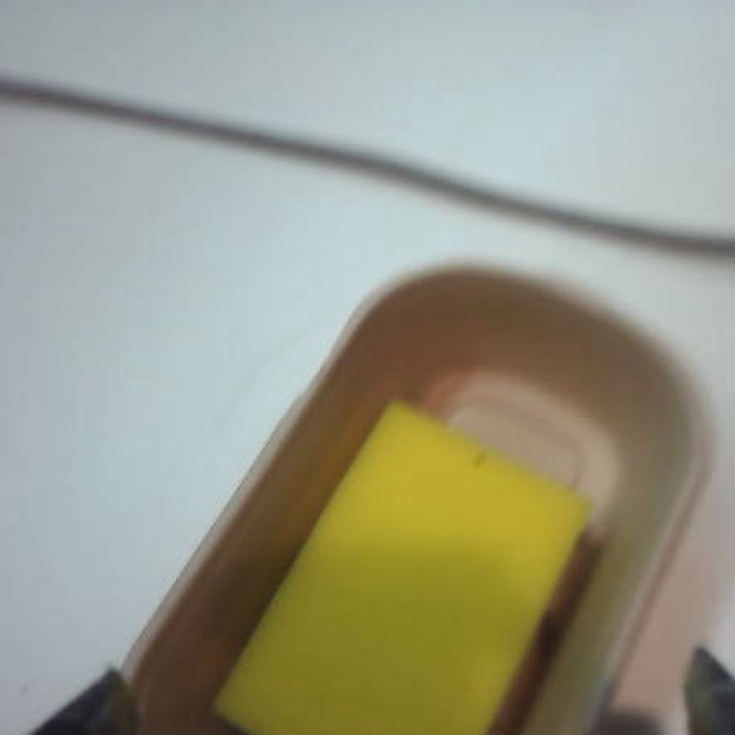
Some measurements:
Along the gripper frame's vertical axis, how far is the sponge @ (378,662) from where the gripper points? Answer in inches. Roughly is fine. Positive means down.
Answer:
3
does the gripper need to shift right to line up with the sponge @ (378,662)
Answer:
no
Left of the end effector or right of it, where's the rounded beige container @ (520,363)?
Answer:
right
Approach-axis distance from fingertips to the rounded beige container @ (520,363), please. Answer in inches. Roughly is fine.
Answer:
7
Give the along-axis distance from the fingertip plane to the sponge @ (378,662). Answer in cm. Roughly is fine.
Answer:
8
